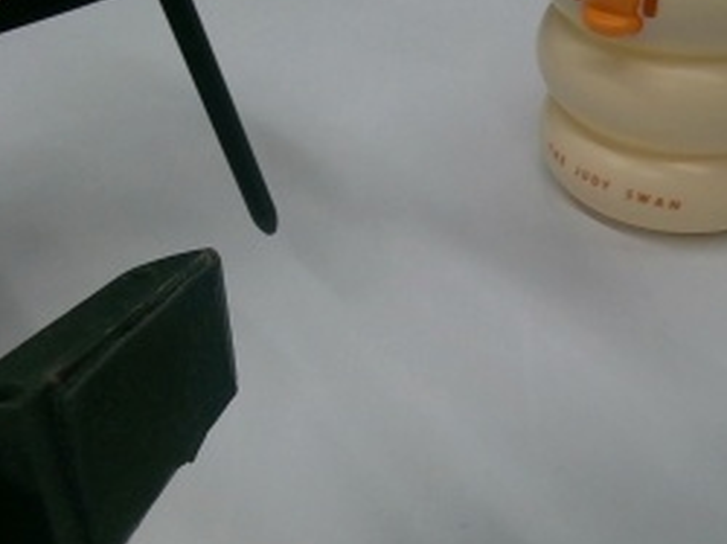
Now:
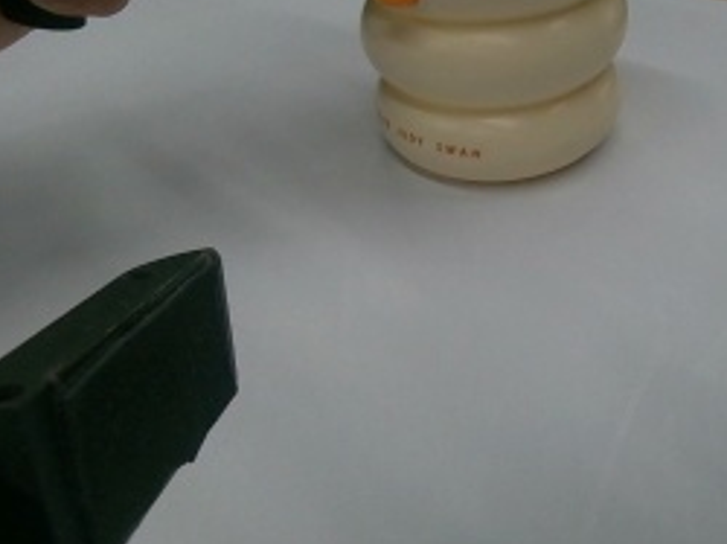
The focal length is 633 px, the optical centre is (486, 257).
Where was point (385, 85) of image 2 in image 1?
[562, 114]
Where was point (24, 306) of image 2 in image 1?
hidden
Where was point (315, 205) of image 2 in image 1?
[470, 246]
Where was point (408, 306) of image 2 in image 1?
[598, 388]
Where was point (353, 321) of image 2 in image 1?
[535, 402]
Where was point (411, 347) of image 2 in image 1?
[609, 443]
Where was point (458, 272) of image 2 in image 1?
[649, 345]
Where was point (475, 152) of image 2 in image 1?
[668, 202]
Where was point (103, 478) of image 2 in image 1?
on the gripper
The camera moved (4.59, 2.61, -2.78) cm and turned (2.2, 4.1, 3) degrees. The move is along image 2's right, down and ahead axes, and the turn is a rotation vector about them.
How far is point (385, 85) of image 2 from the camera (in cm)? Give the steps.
Match in image 1: (562, 114)
Lens distortion: small
With the camera's turn undone = (562, 114) rotated by (-2.2, -4.1, -3) degrees = (509, 138)
Shift in x = 509 − 385 = 124 px
Pixels from centre = 509 − 486 = 23 px
Depth = (focal length × move right − pixels from centre × move ahead) ÷ shift = (633 × 4.59 − 23 × (-2.78)) ÷ 124 = (2905.47 − (-63.94)) ÷ 124 = 2969.41 ÷ 124 = 23.9 cm
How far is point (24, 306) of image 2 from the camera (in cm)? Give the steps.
Match in image 1: hidden, so can't triangulate
Estimated depth ≈ 21.6 cm
